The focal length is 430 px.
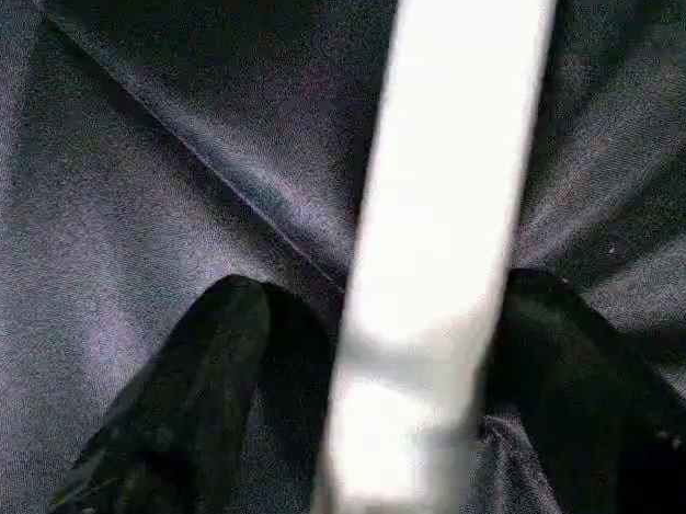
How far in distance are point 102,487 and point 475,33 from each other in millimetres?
99

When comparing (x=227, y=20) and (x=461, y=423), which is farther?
(x=227, y=20)

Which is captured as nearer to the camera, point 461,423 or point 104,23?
point 461,423

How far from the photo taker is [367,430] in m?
0.083

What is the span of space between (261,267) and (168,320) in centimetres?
2.8

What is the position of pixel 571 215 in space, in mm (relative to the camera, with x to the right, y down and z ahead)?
(58, -11, 110)

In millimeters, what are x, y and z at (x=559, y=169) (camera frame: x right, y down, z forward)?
(56, -23, 111)

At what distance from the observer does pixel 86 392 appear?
0.368 ft

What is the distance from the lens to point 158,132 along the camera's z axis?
0.121 metres

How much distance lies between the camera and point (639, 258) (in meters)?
0.108

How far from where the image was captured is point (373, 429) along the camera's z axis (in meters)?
0.083

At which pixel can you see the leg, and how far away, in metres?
(445, 214), 0.085 metres

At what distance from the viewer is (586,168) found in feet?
0.367

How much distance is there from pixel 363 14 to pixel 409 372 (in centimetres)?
9.7

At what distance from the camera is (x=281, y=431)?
110mm

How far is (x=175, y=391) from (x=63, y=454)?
0.070m

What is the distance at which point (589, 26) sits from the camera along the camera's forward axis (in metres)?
0.115
